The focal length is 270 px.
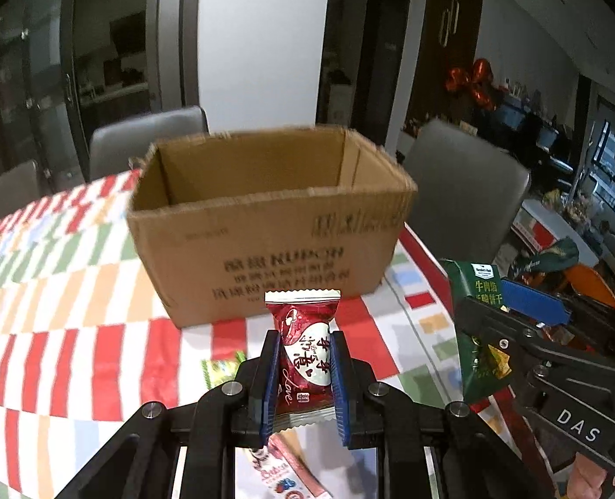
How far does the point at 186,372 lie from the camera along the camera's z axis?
217 millimetres

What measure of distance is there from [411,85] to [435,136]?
1824 mm

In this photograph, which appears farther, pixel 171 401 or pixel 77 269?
pixel 77 269

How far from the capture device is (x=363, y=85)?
2830 millimetres

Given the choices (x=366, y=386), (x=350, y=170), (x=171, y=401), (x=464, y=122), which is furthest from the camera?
(x=464, y=122)

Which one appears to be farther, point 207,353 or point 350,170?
point 350,170

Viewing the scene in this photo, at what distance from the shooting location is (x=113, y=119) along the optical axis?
234.4cm

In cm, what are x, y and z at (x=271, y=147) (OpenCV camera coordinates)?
(-4.1, -11.9, 29.3)

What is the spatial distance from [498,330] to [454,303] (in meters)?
0.039

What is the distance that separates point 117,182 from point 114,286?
13.73 inches

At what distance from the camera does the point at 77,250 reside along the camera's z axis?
0.324 meters

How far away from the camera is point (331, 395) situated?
99 mm

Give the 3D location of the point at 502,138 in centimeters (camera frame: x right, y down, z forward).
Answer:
(219.7, -131.2, 224.8)

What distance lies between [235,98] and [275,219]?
4.013 feet

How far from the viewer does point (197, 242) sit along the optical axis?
0.182 m

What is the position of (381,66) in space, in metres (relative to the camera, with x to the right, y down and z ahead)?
(0.821, -2.059, 2.401)

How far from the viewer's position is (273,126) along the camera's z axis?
128.3 cm

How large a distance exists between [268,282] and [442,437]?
0.196 meters

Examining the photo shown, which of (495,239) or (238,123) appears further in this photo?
(238,123)

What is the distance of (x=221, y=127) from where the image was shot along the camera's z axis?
1.210 m

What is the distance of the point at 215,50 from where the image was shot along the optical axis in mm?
926

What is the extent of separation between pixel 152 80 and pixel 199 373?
1.591 metres

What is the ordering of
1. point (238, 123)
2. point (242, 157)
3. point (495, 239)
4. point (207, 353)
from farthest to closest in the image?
point (238, 123), point (495, 239), point (242, 157), point (207, 353)
